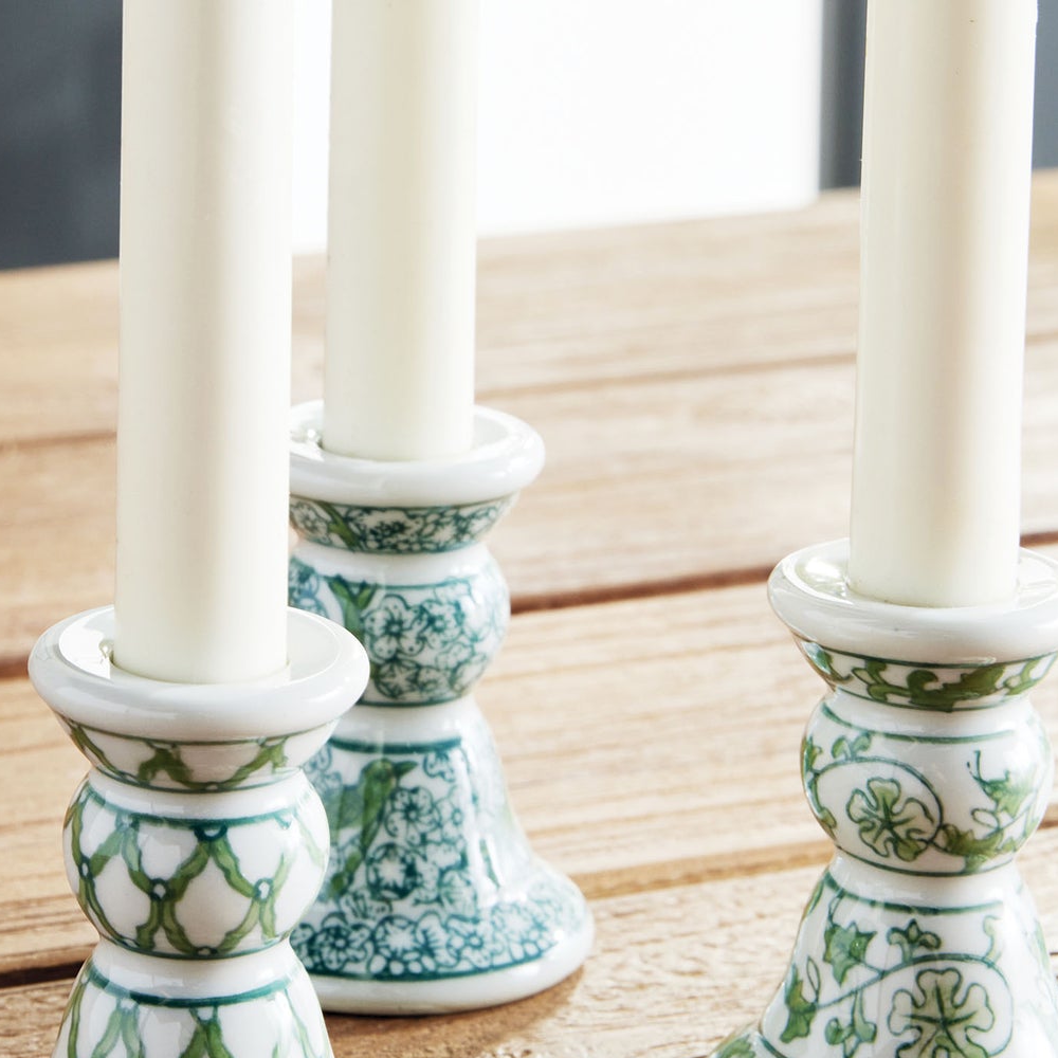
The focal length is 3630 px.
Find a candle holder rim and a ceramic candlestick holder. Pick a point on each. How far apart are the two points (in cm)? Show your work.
Candle holder rim: at (196, 707), depth ≈ 49.5 cm
Ceramic candlestick holder: at (192, 1006), depth ≈ 52.1 cm
Difference in the image plane ≈ 4.3 cm
Depth difference = 52.1 - 49.5 = 2.6 cm
Total distance = sqrt(difference in the image plane^2 + depth difference^2) = sqrt(4.3^2 + 2.6^2) = 5.0 cm
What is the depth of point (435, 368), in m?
0.596
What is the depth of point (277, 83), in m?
0.480
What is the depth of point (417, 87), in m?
0.582
